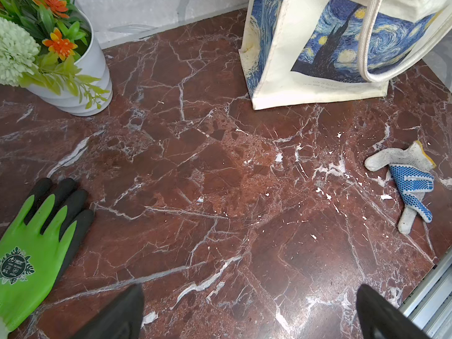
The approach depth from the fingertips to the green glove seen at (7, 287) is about 124 mm.
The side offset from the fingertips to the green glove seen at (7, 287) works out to 323 mm left.
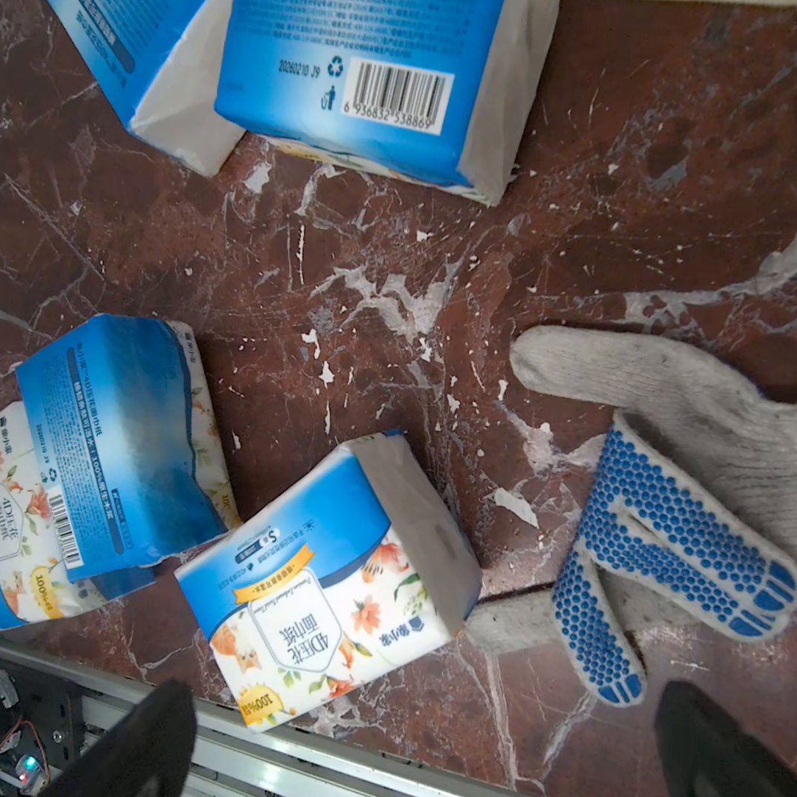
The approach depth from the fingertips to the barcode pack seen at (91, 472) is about 175 mm.
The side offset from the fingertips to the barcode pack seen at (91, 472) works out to 189 mm left.
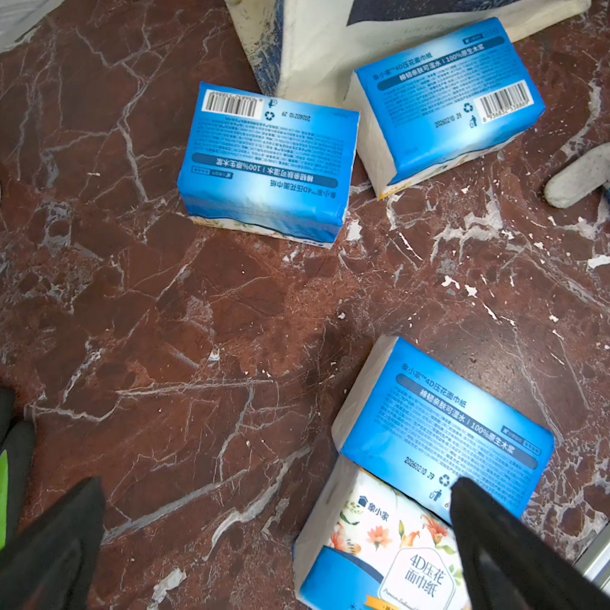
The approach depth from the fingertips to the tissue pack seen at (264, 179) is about 210 mm.
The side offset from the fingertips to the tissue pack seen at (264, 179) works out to 12 mm left.
